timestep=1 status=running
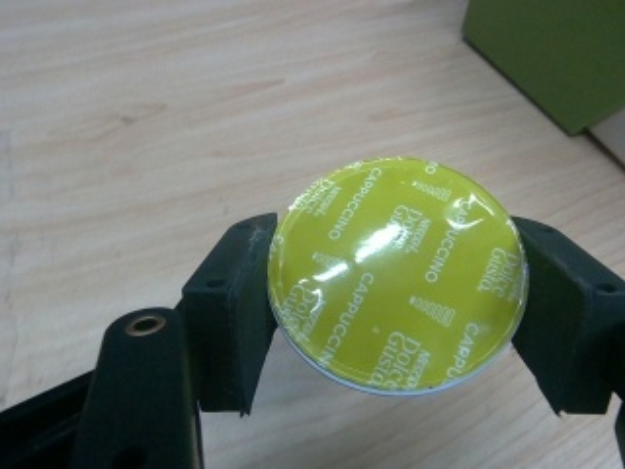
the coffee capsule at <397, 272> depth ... 75mm
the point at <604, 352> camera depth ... 64mm
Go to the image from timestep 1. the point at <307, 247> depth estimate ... 80mm
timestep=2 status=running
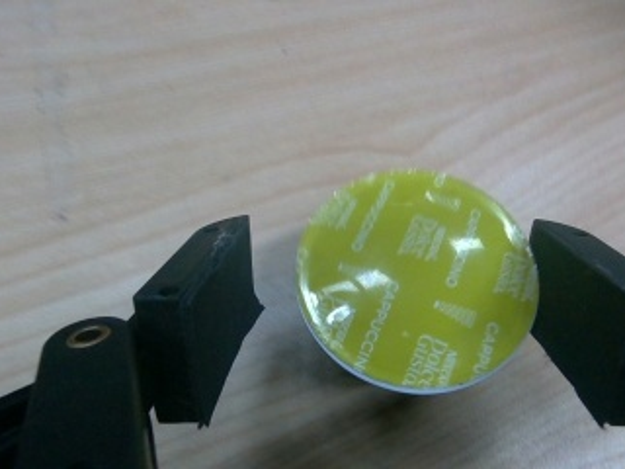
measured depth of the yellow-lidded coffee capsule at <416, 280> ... 85mm
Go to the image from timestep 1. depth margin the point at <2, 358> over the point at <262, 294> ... 83mm
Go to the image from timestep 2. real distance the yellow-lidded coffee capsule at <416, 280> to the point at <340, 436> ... 51mm
